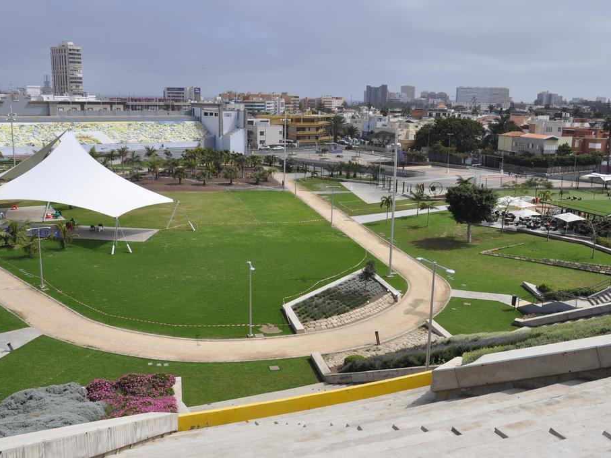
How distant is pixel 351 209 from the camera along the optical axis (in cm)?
5093

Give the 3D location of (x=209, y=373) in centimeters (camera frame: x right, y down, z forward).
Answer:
(-355, 533, 1963)

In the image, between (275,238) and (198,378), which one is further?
(275,238)

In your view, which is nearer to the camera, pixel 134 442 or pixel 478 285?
pixel 134 442

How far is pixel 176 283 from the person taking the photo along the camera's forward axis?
2882cm

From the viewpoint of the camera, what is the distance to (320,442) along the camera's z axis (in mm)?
10715

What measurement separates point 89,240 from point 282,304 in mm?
17241

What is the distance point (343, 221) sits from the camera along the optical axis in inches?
1802

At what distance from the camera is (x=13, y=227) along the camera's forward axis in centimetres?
3455

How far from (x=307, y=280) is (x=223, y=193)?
29740 mm

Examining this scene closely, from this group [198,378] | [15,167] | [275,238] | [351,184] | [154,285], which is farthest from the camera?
[351,184]

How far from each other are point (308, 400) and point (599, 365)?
7.90 metres

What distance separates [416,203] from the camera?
5413 cm

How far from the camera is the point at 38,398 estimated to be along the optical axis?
49.8 ft

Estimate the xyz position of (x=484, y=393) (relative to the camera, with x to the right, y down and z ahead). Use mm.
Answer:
(4502, 4136, 13220)

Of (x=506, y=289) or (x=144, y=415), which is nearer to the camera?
(x=144, y=415)

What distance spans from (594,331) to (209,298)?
17.5 metres

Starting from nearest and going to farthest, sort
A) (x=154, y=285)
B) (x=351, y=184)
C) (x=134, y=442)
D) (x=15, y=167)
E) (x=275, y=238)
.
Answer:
(x=134, y=442) < (x=154, y=285) < (x=275, y=238) < (x=15, y=167) < (x=351, y=184)

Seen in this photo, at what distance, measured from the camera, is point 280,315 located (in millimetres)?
25248

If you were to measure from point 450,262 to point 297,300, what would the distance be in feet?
41.6

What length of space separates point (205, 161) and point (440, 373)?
59034 millimetres

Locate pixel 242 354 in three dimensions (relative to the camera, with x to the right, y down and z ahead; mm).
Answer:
(-2516, 5053, 21362)

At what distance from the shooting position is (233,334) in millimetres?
23115
